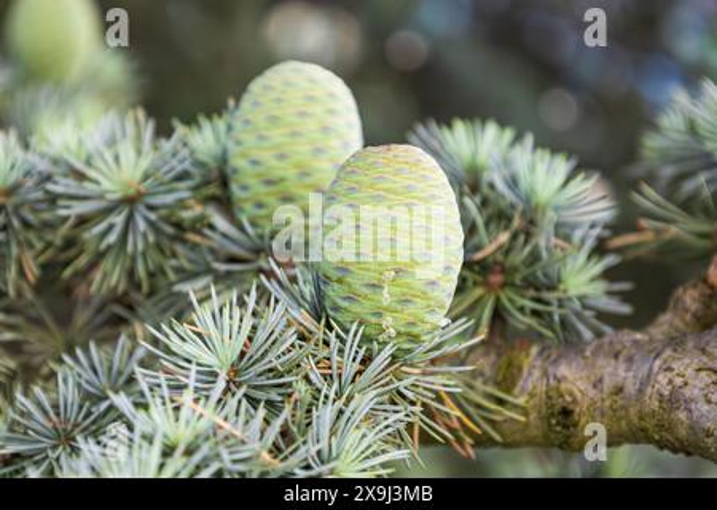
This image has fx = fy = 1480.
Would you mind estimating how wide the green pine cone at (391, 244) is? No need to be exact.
2 inches.
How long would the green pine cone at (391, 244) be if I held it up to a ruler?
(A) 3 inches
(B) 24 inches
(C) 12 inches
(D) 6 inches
A
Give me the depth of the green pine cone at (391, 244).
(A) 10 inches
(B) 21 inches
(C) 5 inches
B
